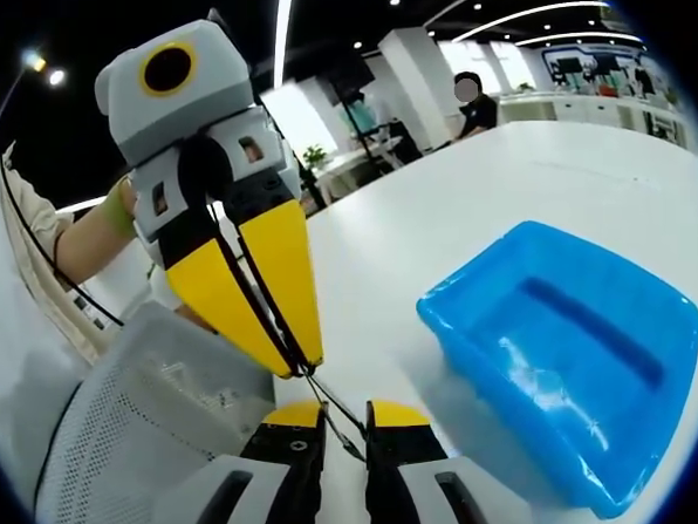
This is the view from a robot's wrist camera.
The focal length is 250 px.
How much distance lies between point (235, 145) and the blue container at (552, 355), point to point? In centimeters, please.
~21.4 cm
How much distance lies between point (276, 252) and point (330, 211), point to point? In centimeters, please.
~62.6 cm
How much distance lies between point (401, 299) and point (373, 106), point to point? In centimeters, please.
~179.9 cm
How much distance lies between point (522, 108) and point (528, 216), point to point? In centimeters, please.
~336.4 cm
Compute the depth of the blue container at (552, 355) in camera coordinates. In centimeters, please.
~11.2 cm
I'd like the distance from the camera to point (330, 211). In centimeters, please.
~68.0 cm
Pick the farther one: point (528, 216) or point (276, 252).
Point (528, 216)
